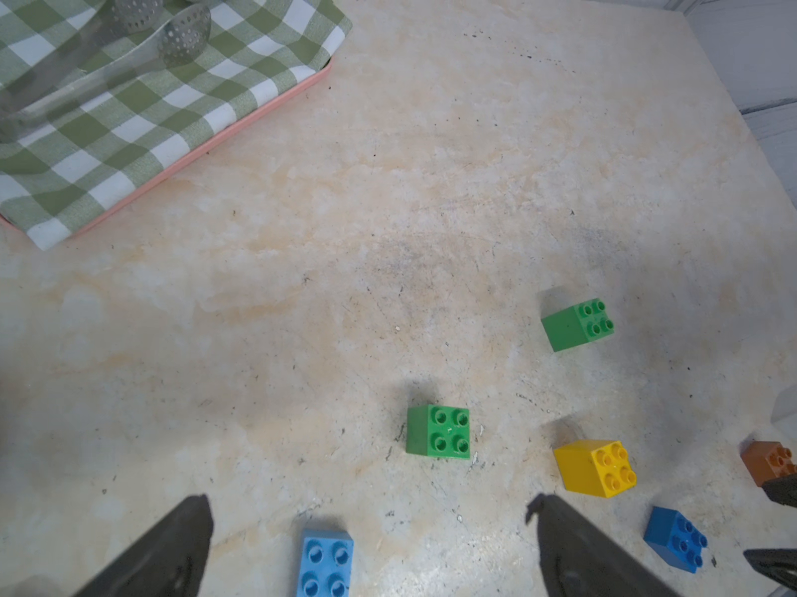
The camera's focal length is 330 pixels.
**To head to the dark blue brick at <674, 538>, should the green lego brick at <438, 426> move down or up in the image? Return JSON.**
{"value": "down"}

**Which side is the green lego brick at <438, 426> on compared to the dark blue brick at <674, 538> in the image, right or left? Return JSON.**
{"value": "left"}

